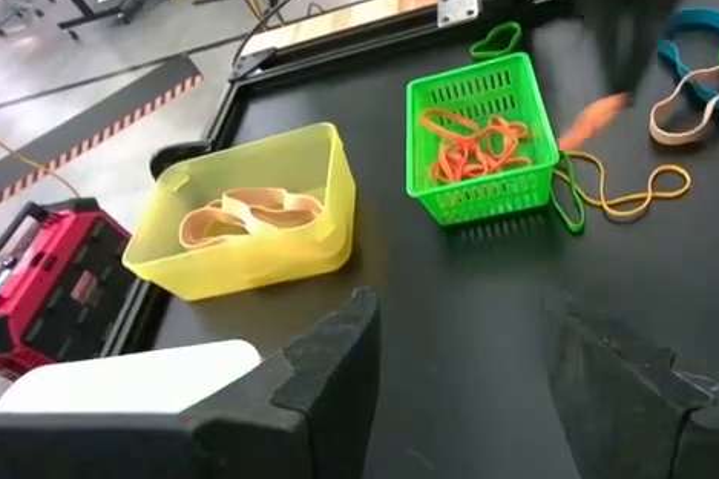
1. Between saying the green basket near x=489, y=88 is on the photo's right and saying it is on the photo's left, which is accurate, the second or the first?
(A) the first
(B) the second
(A) the first
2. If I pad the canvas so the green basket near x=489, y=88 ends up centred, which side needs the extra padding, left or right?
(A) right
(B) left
(A) right
